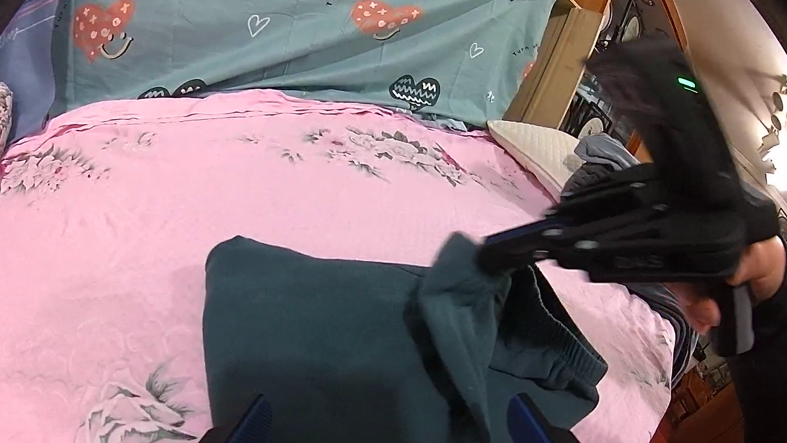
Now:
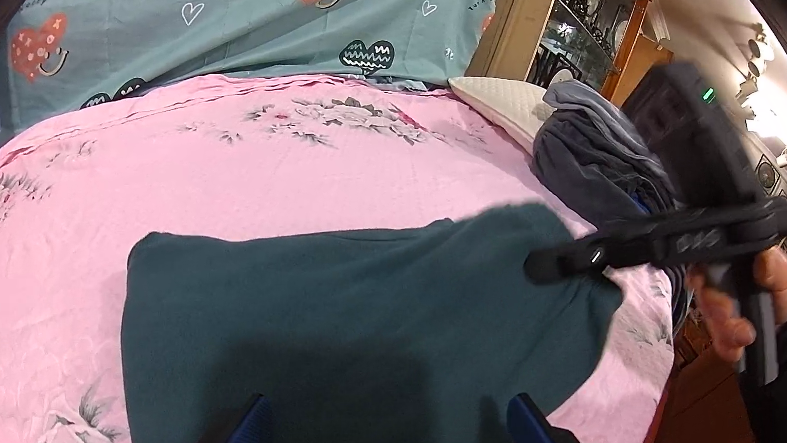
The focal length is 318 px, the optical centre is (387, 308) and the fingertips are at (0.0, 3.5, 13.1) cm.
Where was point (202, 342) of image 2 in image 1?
[295, 341]
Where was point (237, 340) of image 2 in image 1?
[326, 343]
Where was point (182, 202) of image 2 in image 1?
[251, 212]
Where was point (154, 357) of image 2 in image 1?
[242, 348]
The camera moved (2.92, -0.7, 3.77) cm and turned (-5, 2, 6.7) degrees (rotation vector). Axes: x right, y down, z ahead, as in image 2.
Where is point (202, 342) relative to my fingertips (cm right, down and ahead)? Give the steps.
Match in image 1: (295, 341)
Lens distortion: too large to triangulate
Depth ~ 12.8 cm
Right of the camera ~ -8.6 cm
Down from the camera ~ 1.5 cm
From the fingertips = (right, down, depth) - fingertips = (-8.6, 1.5, 12.8) - (0.0, 3.5, 13.1) = (-8.6, -2.0, -0.3) cm
Would closing now pinch that exact spot? no
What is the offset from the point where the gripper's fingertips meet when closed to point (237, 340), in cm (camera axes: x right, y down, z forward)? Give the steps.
Match in image 1: (326, 343)
Lens distortion: too large to triangulate
Depth ~ 13.3 cm
Right of the camera ~ -6.9 cm
Down from the camera ~ 1.4 cm
From the fingertips = (right, down, depth) - fingertips = (-6.9, 1.4, 13.3) - (0.0, 3.5, 13.1) = (-6.9, -2.1, 0.2) cm
Would closing now pinch that exact spot? no
